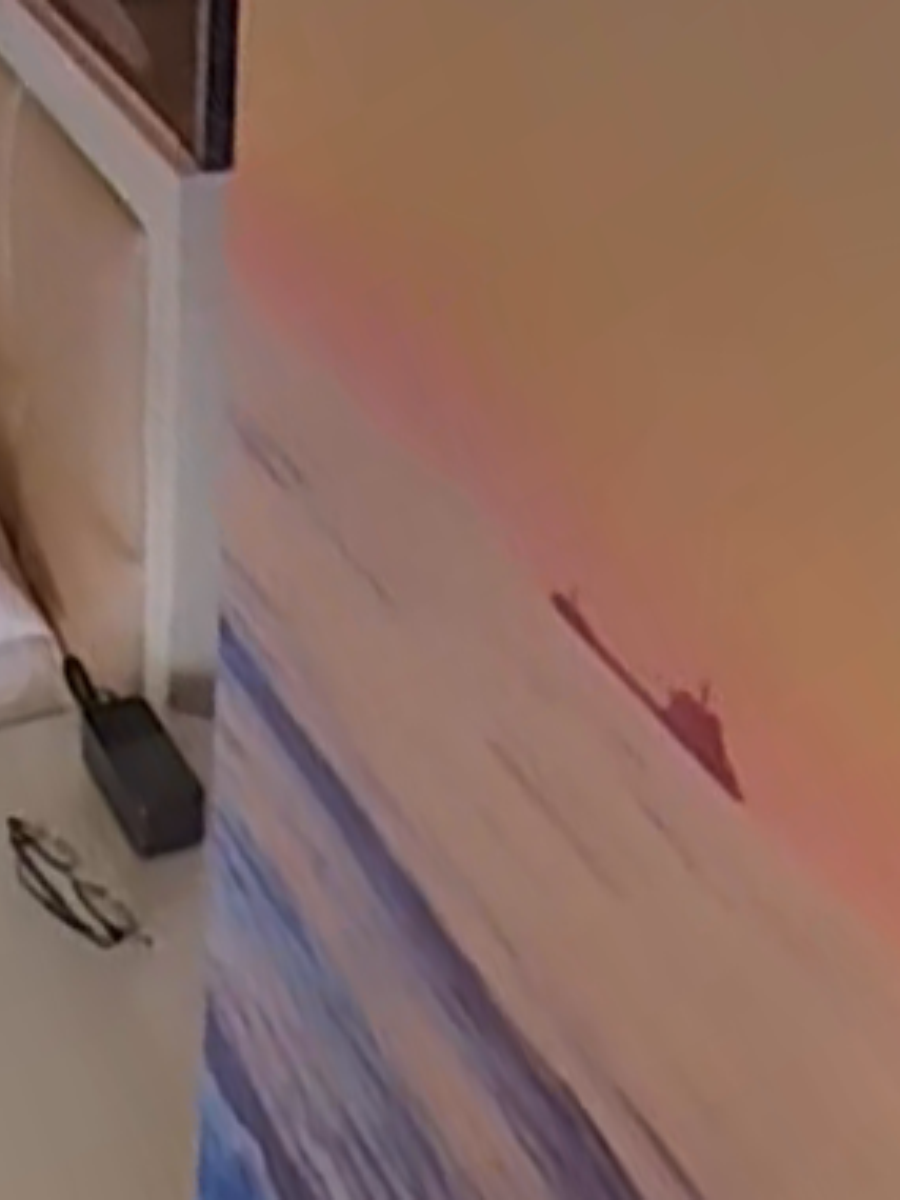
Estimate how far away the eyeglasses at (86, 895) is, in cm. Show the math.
Endpoints: (6, 817), (125, 944)
True size ≈ 11.9 cm
Size in pixels = √((125 − 6)² + (944 − 817)²) = 174 px
Focal length ≈ 1920 px
Distance from the camera = focal length × true size / size in pixels = 1920 × 11.9 / 174 = 131.3 cm
